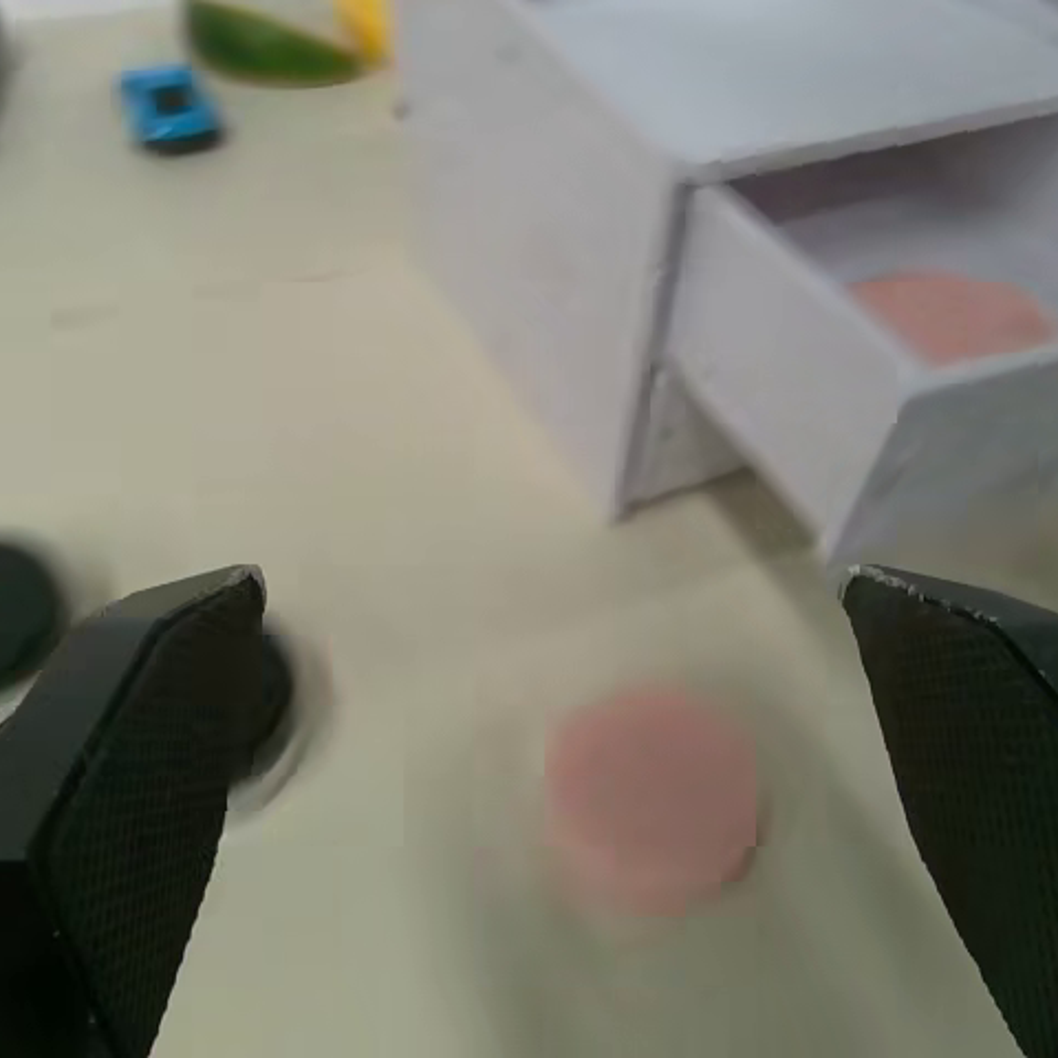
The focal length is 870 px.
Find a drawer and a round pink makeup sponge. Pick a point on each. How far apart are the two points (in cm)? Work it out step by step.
Drawer: at (882, 439), depth ≈ 16.4 cm
Round pink makeup sponge: at (653, 776), depth ≈ 22.6 cm
Gap in the image plane ≈ 8.8 cm
Depth gap = 22.6 - 16.4 = 6.2 cm
Total distance = sqrt(gap in the image plane^2 + depth gap^2) = sqrt(8.8^2 + 6.2^2) = 10.8 cm
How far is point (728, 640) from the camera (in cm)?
25.8
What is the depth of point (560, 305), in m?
0.267
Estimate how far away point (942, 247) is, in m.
0.255
